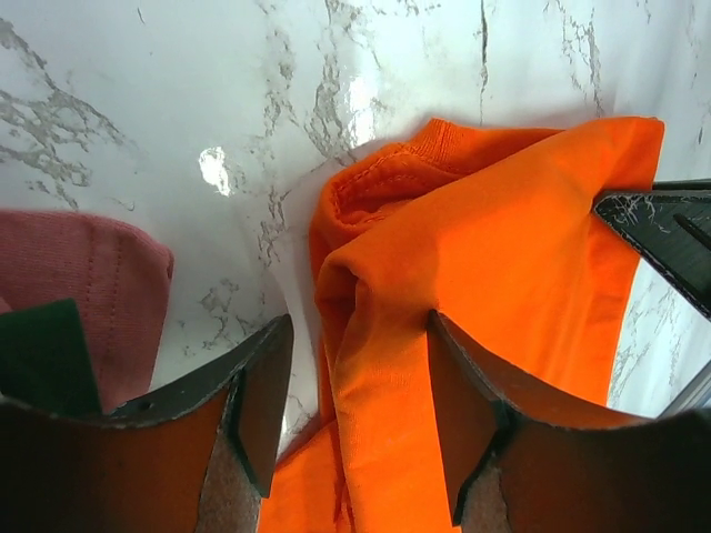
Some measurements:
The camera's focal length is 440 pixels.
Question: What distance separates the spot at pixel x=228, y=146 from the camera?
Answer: 4.8 in.

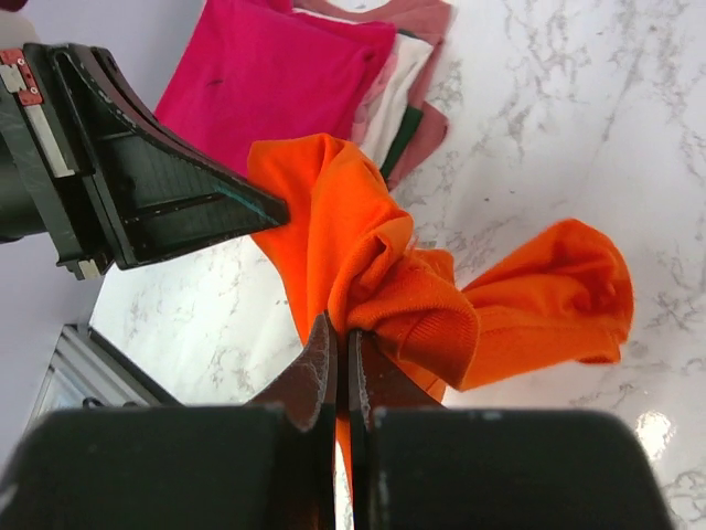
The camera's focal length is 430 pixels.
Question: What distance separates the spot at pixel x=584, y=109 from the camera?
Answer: 14.3 in.

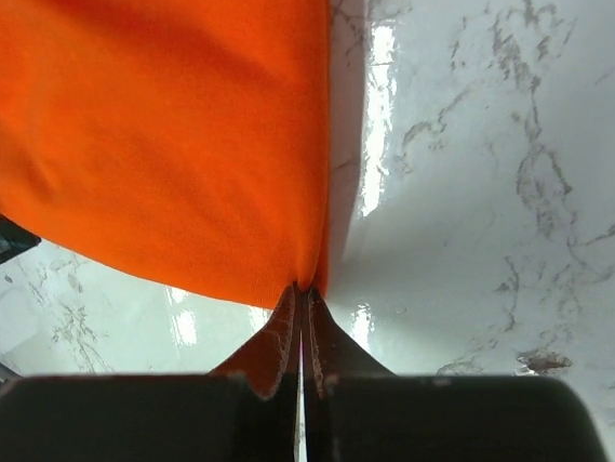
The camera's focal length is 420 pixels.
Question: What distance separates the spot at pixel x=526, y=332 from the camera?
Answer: 4.7 in.

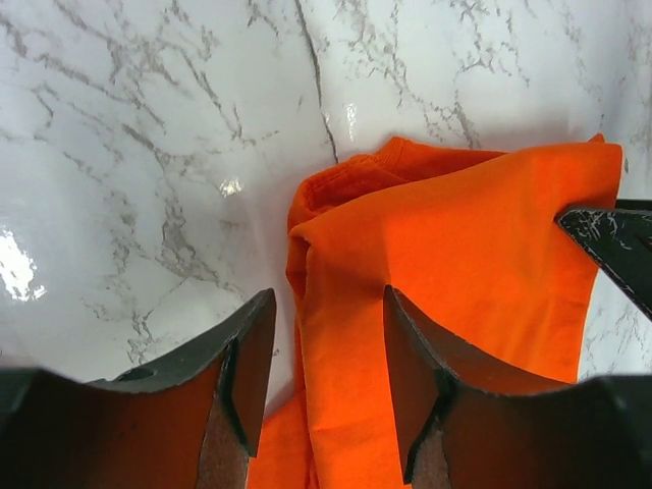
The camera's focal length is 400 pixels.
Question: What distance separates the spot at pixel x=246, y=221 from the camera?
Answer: 6.1 in.

